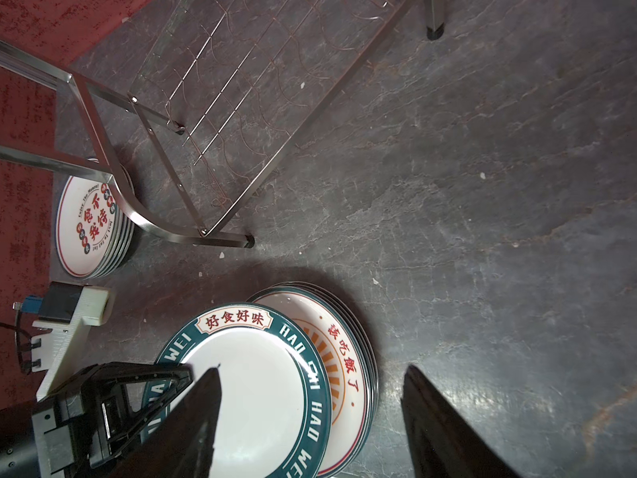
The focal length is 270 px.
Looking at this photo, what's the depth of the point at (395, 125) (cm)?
29.5 centimeters
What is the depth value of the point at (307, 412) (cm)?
25.0 centimeters
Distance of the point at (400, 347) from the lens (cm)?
28.0 centimeters
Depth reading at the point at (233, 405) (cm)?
27.3 centimeters
